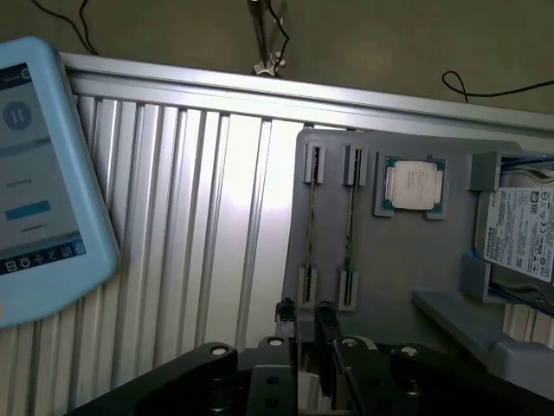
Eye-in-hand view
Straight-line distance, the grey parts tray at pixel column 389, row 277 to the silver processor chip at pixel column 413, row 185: 0.086m.
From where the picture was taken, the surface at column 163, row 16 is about 1.131m away.
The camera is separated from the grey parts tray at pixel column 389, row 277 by 0.314m.
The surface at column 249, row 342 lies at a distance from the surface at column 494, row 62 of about 1.285m.
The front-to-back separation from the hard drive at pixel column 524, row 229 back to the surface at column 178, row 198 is 0.078m.
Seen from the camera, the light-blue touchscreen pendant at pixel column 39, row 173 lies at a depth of 0.283m.
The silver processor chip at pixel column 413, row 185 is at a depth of 0.296m.
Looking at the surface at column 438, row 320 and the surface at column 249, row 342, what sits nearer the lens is the surface at column 438, row 320.
